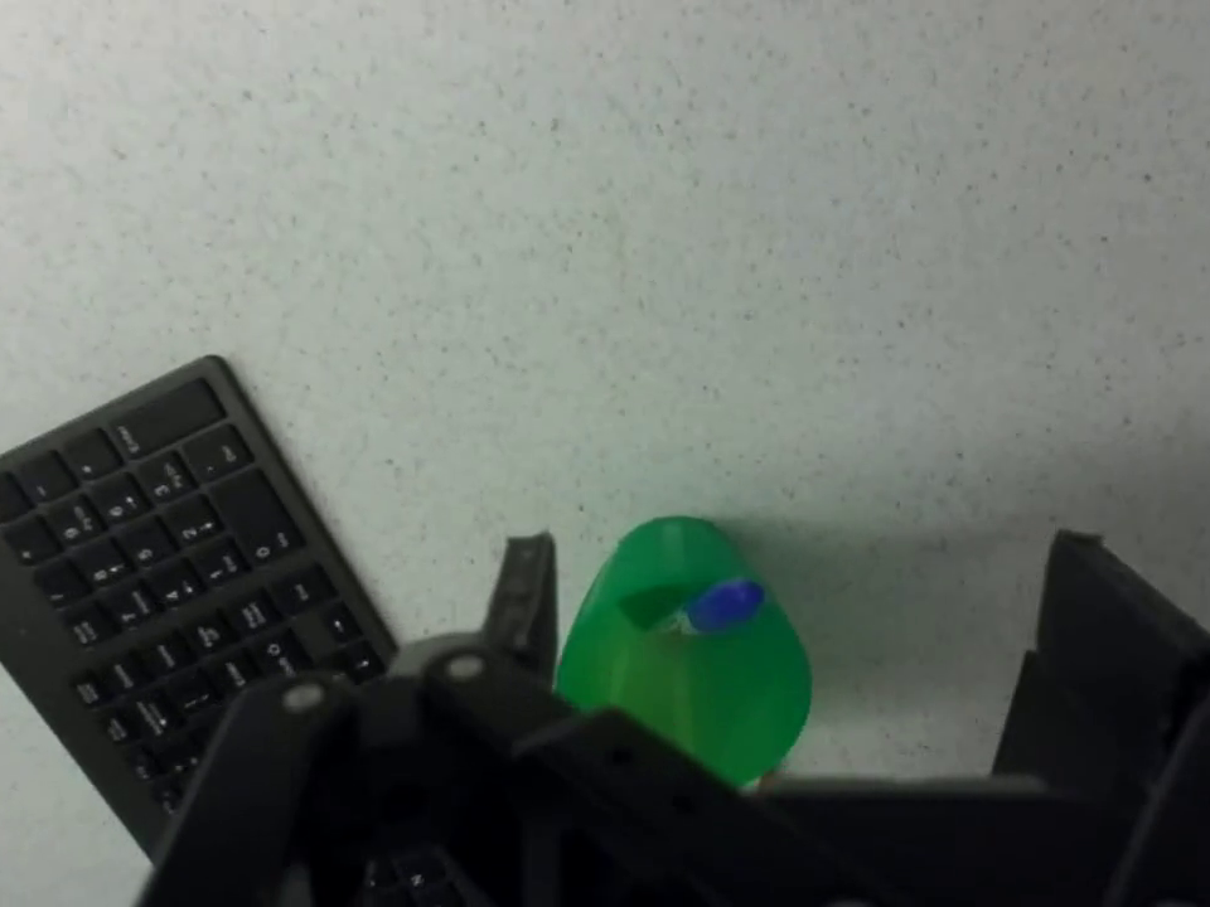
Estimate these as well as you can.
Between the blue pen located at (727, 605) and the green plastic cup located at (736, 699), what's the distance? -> Straight line: 3.1 cm.
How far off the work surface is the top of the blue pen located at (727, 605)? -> Its top is 8.4 cm up.
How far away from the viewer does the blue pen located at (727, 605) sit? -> About 27.1 cm.
